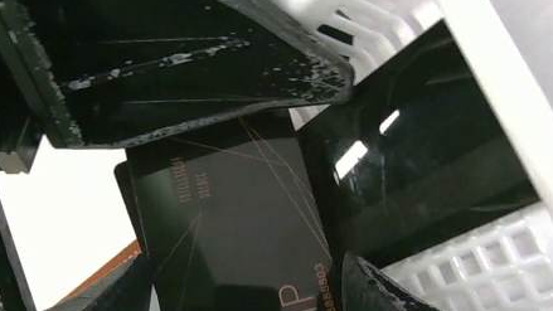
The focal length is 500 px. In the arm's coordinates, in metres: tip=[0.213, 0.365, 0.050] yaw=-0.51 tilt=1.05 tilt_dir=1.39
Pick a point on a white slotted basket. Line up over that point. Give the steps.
White slotted basket: pixel (551, 278)
Where the gripper would land: (245, 267)
Error right in the picture ≈ 0.082 m
Error up in the picture ≈ -0.002 m
Picture right, in the arm's axes = (cos(yaw), sin(yaw)) = (cos(-0.51), sin(-0.51)) = (0.873, -0.488)
Picture up, in the arm's axes = (-sin(yaw), cos(yaw)) = (0.488, 0.873)
Move = error right · picture right + error up · picture up = 0.082 · (0.873, -0.488) + (-0.002) · (0.488, 0.873) = (0.071, -0.042) m
Goal = tip + move = (0.213, 0.365) + (0.071, -0.042) = (0.284, 0.323) m
Length of the move = √(0.071² + (-0.042)²) = 0.082 m
Already lined up (within 0.02 m)? 0.082 ≥ 0.02, so no
